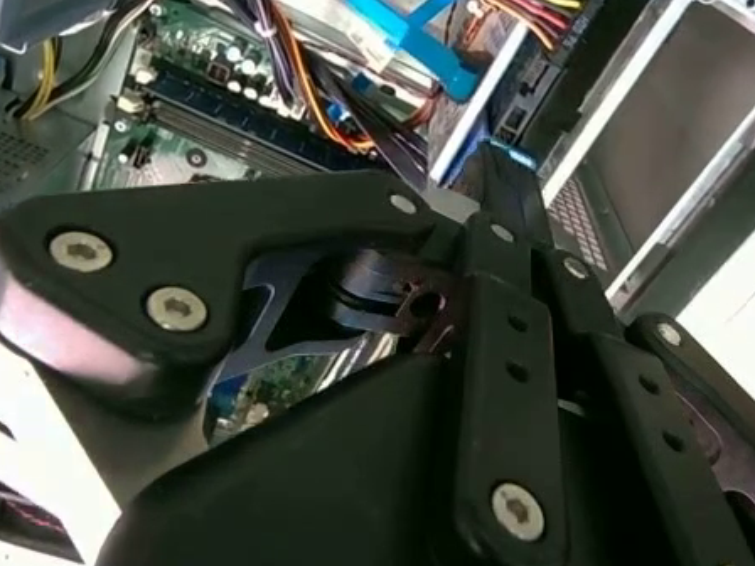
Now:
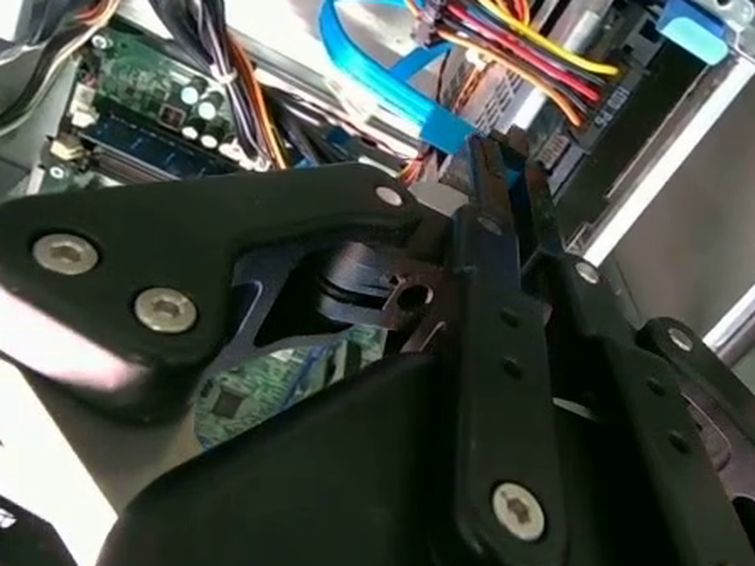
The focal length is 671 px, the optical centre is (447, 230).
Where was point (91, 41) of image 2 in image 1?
[149, 9]
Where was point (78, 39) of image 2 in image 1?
[138, 8]
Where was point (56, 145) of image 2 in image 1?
[121, 101]
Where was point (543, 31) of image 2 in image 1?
out of view
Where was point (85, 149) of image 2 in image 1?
[145, 103]
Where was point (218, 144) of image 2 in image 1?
[258, 96]
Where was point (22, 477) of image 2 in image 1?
on the gripper
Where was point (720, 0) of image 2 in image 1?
out of view
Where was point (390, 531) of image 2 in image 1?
on the gripper
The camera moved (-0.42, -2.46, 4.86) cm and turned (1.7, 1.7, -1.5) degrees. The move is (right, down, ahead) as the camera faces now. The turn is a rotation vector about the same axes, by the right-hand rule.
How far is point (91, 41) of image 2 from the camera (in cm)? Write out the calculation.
Match in image 1: (149, 9)
Lens distortion: small
With the camera's turn undone = (149, 9) rotated by (-1.7, -1.7, 1.5) degrees = (134, 20)
Parallax in x = 134 - 91 = 43 px
Pixels from centre = 134 - 447 = -313 px
Depth = (focal length * move right - pixels from centre * move ahead) / parallax = (671 * (-0.42) - (-313) * 4.86) / 43 = (-281.82 - (-1521.18)) / 43 = 1239.36 / 43 = 28.8 cm
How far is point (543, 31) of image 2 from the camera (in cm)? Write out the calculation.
Match in image 1: out of view, so can't triangulate
Depth ≈ 20.5 cm
